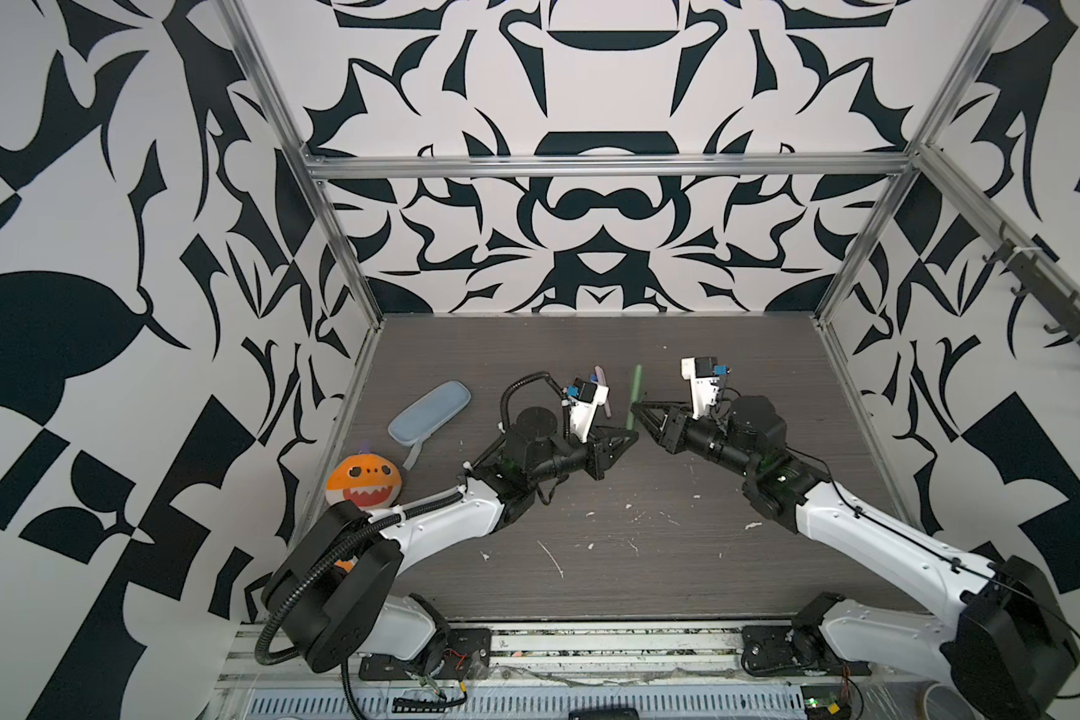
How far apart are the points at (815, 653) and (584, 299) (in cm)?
88.7
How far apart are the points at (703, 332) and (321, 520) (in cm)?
100.6
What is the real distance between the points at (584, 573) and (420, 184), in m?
0.851
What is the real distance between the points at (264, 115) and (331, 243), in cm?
28.1
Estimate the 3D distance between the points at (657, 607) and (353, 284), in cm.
101.1
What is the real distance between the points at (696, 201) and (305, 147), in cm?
81.1
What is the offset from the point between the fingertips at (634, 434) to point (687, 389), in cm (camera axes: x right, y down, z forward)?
6.7, -7.8, -8.6
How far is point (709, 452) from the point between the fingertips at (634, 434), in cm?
14.2
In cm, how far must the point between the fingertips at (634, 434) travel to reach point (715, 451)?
14.4
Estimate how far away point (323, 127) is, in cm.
91.8
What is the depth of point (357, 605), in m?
0.424
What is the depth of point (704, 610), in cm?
79.6
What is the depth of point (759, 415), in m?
0.600
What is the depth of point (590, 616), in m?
0.792
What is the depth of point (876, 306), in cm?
108.4
